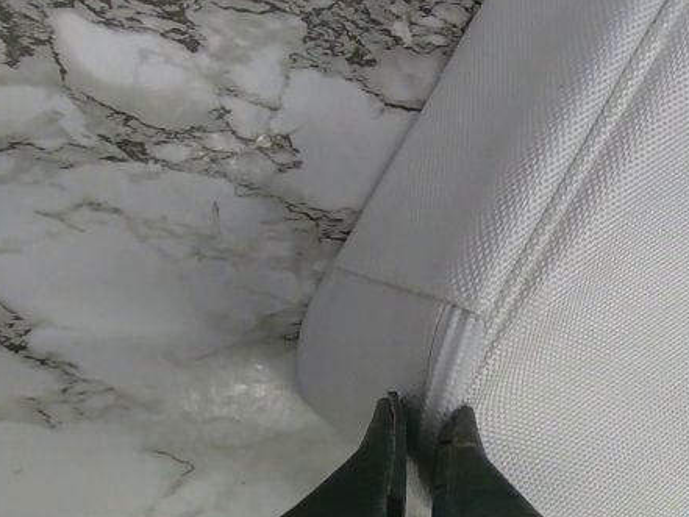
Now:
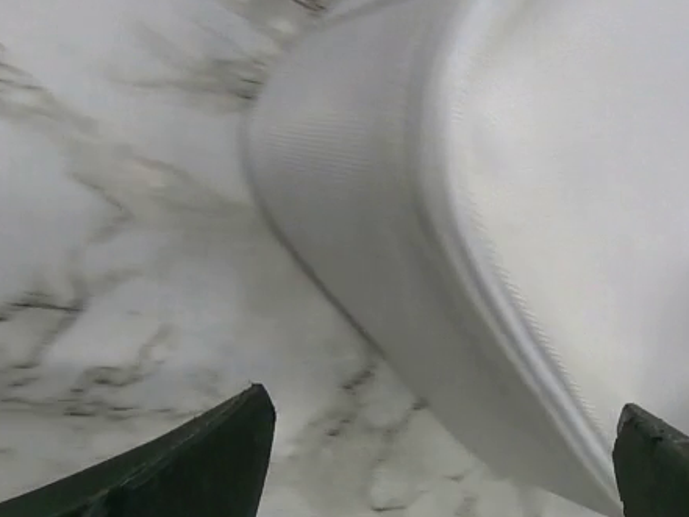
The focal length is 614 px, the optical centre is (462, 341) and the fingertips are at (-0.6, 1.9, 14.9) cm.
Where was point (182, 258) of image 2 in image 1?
[239, 488]
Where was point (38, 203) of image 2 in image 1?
[118, 479]
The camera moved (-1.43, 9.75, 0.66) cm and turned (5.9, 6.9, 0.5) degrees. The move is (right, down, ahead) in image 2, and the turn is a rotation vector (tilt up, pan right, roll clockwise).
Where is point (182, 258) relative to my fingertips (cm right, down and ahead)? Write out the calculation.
Match in image 1: (239, 488)
Lens distortion: small
Without the rotation = (239, 488) rotated by (-5.9, -6.9, -0.5) degrees = (144, 569)
Disparity in y = 569 - 258 = 311 px
Pixels from centre = 569 - 341 = 228 px
Depth = (focal length * move down - pixels from centre * move ahead) / disparity = (614 * 9.75 - 228 * 0.66) / 311 = (5986.5 - 150.48) / 311 = 5836.02 / 311 = 18.8 cm
Right of the camera = (x - centre x) * depth / focal length = (182 - 462) * 18.8 / 614 = -8.6 cm
Down from the camera = (y - centre y) * depth / focal length = (258 - 341) * 18.8 / 614 = -2.5 cm
From the fingertips = (right, down, depth) - fingertips = (-8.6, -2.5, 18.8) - (-0.6, 1.9, 14.9) = (-8.0, -4.4, 3.9) cm
Between the fingers? no
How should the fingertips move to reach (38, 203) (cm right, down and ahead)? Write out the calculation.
Match in image 1: (118, 479)
Lens distortion: small
Without the rotation = (118, 479) rotated by (-5.9, -6.9, -0.5) degrees = (2, 566)
Disparity in y = 566 - 203 = 363 px
Pixels from centre = 566 - 341 = 225 px
Depth = (focal length * move down - pixels from centre * move ahead) / disparity = (614 * 9.75 - 225 * 0.66) / 363 = (5986.5 - 148.5) / 363 = 5838 / 363 = 16.1 cm
Right of the camera ~ -11.3 cm
Down from the camera ~ -3.7 cm
From the fingertips = (right, down, depth) - fingertips = (-11.3, -3.7, 16.1) - (-0.6, 1.9, 14.9) = (-10.7, -5.6, 1.2) cm
Between the fingers? no
